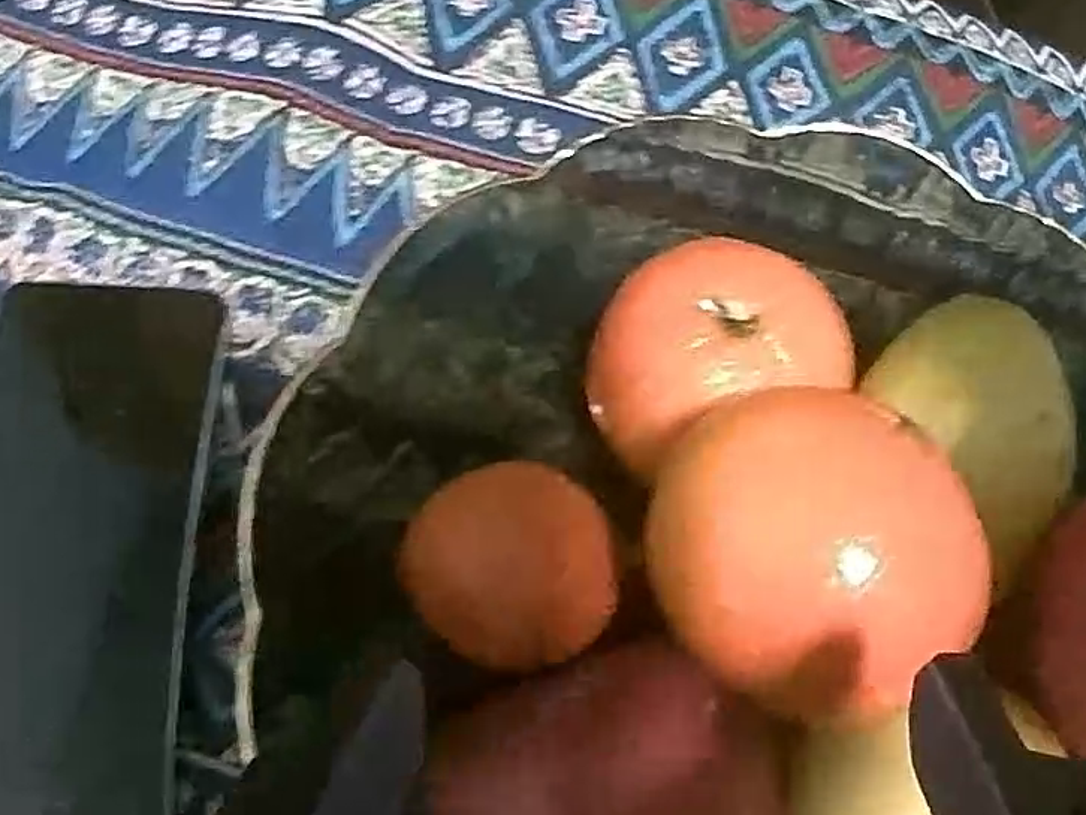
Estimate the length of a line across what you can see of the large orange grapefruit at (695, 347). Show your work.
True size ~ 6.1 cm
Edges: (587, 398), (824, 288)
Size in the image = sqrt((824 - 587)**2 + (398 - 288)**2) = 261 px
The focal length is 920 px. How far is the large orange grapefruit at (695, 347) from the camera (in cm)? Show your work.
Depth = focal length * true size / size in the image = 920 * 6.1 / 261 = 21.5 cm
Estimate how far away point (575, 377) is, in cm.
24.3
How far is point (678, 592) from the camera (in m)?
0.16
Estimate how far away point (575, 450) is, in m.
0.24
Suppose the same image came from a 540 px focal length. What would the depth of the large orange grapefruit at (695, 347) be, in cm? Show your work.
Depth = focal length * true size / size in the image = 540 * 6.1 / 261 = 12.6 cm
